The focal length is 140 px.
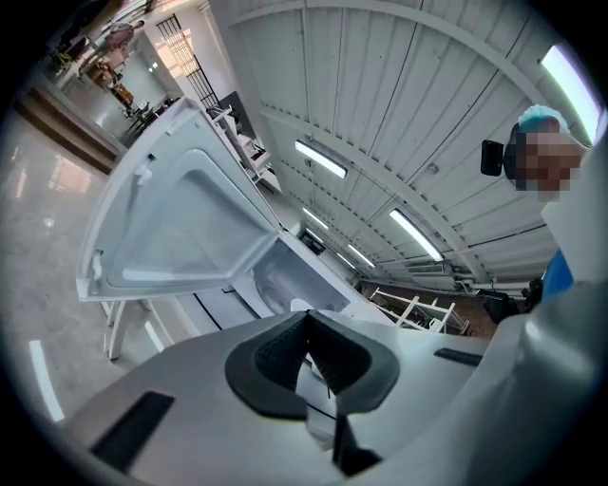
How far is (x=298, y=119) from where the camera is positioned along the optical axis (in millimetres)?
2246

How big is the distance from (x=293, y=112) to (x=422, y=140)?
2.280m

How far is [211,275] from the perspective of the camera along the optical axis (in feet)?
0.913

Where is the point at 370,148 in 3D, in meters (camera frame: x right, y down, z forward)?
(0.990, -1.430, 1.855)

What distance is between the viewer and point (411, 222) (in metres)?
1.939

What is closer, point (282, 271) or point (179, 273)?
point (179, 273)

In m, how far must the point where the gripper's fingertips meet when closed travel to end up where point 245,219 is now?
0.210

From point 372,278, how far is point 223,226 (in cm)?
544.2

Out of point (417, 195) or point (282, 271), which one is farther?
point (417, 195)

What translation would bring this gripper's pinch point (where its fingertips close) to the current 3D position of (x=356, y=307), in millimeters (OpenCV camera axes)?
(132, 124, 248)

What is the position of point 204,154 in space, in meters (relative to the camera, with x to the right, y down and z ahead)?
(-0.099, -0.087, 0.112)

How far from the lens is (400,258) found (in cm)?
353.0

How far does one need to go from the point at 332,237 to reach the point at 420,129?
4232 millimetres

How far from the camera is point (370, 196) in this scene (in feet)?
9.111

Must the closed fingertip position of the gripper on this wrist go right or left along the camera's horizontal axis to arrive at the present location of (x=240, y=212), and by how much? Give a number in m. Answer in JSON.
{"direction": "left", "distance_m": 0.116}

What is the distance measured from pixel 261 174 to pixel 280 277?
3.764 meters

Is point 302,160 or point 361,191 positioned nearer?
point 361,191

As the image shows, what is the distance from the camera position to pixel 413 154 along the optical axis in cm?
141.5

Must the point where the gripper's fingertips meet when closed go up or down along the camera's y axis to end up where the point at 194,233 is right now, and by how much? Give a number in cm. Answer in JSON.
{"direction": "up", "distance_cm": 6.6}

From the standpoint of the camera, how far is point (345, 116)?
1.654 meters

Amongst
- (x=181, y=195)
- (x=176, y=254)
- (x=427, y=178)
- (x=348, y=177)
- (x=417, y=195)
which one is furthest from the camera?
(x=348, y=177)

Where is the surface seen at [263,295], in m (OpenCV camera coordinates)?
(-0.131, 0.170, 0.429)

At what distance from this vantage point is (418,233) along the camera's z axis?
6.273 feet

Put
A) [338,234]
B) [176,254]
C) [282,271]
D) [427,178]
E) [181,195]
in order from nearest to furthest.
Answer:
[181,195] → [176,254] → [282,271] → [427,178] → [338,234]

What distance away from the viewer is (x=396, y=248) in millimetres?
3460

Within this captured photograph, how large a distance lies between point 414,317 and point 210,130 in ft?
12.687

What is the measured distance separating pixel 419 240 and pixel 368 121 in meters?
1.970
